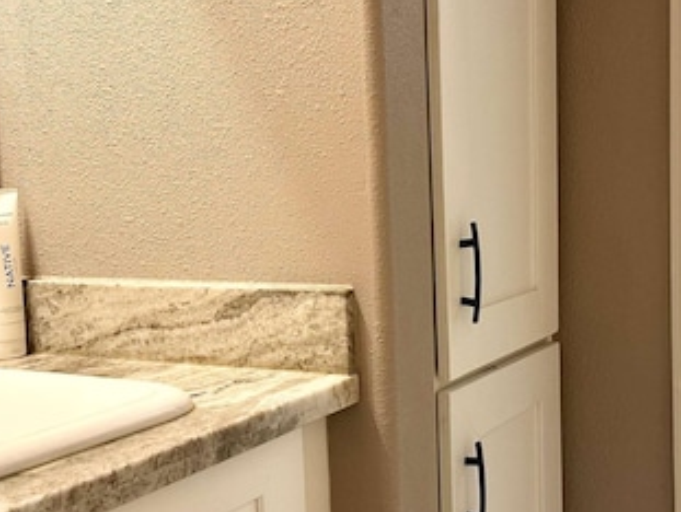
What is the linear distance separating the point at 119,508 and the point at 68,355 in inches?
20.4

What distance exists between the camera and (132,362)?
1318 mm

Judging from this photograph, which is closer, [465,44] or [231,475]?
[231,475]

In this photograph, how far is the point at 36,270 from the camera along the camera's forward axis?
1.42 meters

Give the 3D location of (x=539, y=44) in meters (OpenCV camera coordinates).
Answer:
(0.31, -0.33, 1.52)

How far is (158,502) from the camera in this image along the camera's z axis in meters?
0.93

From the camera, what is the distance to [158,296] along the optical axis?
130 cm

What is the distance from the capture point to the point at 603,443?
5.29ft

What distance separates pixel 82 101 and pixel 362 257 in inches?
18.1

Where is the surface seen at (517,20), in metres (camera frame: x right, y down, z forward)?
(0.26, -0.35, 1.46)

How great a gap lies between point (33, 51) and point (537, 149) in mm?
733

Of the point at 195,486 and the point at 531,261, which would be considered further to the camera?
the point at 531,261

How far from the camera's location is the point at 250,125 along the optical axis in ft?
3.97

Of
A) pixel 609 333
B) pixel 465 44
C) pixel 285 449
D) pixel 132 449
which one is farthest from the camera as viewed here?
pixel 609 333

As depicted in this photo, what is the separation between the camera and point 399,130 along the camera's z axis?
1.15m

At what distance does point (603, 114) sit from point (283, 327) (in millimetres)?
688

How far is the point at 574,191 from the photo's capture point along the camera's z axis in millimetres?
1599

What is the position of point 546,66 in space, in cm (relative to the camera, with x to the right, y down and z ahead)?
(32, -30, 155)

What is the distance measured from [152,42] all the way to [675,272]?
84 centimetres

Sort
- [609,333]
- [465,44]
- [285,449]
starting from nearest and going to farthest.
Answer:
[285,449] → [465,44] → [609,333]

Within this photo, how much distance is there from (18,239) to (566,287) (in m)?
0.84

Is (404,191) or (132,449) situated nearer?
(132,449)

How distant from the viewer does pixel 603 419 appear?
1.61m
